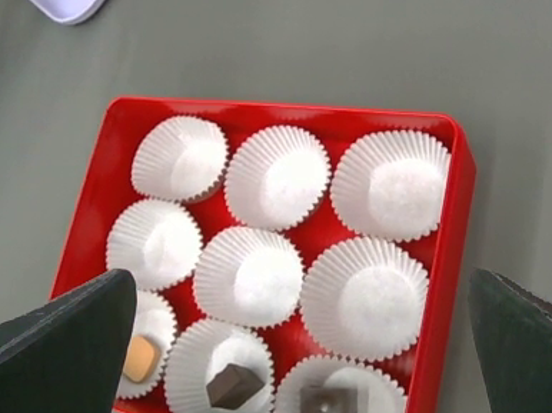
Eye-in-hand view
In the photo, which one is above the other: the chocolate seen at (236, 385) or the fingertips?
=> The fingertips appear above the chocolate seen at (236, 385) in the photo.
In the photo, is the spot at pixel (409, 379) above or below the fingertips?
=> In the photo, the spot at pixel (409, 379) is below the fingertips.
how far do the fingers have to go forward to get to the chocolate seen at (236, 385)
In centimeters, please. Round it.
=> Approx. 5 centimeters.
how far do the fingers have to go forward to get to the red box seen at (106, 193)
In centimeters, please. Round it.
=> Approx. 18 centimeters.
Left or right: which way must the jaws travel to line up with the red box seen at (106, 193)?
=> Left, I think.
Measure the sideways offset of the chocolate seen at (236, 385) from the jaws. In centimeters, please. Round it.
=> Something like 4 centimeters left.
